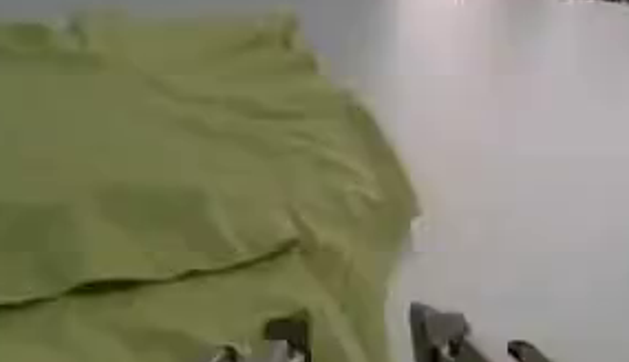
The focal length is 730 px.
Query: i need the depth for point (109, 173)
(Unit: inches) Roughly is fine. Digits only.
Result: 14
Query: i need the depth for point (380, 157)
(Unit: inches) Roughly is fine. Digits only.
Result: 15
Query: i need the depth for point (288, 43)
(Unit: inches) Roughly is fine. Digits only.
Result: 19
Query: i need the depth for point (424, 107)
(Unit: inches) Roughly is fine. Digits only.
Result: 17
Query: i need the depth for point (345, 259)
(Unit: inches) Roughly is fine. Digits only.
Result: 12
Query: i need the depth for point (517, 34)
(Unit: inches) Roughly is fine. Digits only.
Result: 22
